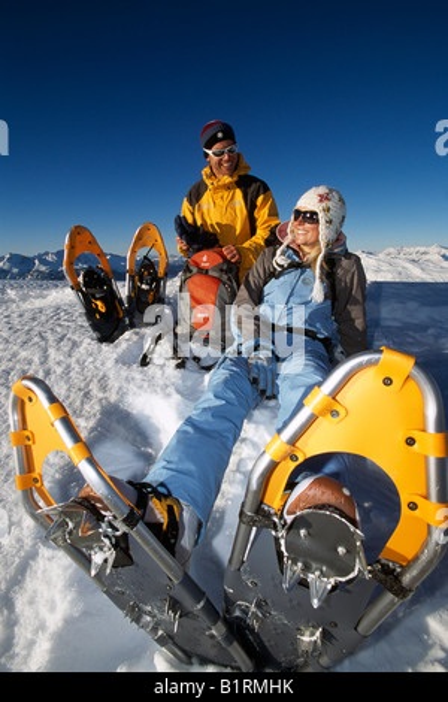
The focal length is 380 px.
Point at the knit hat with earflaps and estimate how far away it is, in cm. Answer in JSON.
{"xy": [327, 227], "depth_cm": 126.3}
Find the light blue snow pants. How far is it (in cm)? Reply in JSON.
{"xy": [226, 424], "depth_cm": 101.4}
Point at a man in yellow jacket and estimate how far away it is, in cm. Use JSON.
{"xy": [226, 203], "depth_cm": 184.2}
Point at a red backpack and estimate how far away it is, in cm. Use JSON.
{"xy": [206, 305], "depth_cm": 160.8}
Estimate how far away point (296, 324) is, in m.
1.300
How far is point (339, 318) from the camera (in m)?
1.371
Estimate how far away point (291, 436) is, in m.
0.675
